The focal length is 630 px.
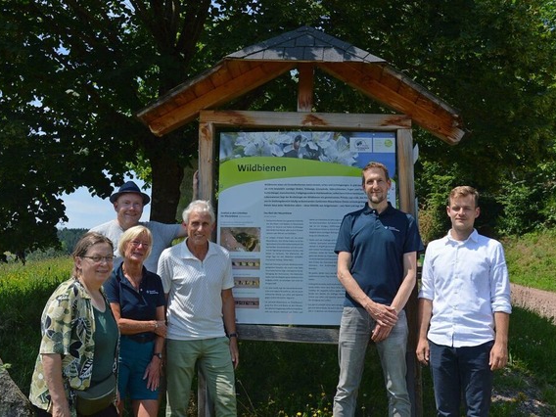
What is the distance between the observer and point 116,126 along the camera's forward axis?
9158 millimetres

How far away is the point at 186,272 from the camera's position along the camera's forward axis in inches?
188

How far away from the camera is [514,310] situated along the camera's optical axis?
1210 centimetres

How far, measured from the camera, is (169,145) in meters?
9.17

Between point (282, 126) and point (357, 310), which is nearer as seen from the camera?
point (357, 310)

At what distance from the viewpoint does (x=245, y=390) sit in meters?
6.42

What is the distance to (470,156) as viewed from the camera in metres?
10.6

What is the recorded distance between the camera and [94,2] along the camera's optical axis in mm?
9563

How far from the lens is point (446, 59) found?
9575mm

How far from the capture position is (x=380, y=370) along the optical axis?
23.2 ft

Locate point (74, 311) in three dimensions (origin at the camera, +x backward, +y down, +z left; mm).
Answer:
(-3594, 582, 1145)

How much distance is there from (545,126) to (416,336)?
17.5 feet

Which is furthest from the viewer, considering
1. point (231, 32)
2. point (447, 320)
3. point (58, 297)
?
point (231, 32)

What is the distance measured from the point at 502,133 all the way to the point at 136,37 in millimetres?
5798

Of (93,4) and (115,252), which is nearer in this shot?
(115,252)

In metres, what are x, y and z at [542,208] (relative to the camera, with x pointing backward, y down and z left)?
(-27.39, 0.02, -11.49)

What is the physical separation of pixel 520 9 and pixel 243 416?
6.42 m

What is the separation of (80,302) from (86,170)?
5.87 metres

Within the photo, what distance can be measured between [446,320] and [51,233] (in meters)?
6.66

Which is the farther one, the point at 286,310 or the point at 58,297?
the point at 286,310

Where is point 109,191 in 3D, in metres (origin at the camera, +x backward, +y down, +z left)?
(-9.49, -0.26, 2.51)

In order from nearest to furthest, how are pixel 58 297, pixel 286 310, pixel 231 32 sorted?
pixel 58 297, pixel 286 310, pixel 231 32

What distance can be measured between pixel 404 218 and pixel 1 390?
3013 millimetres
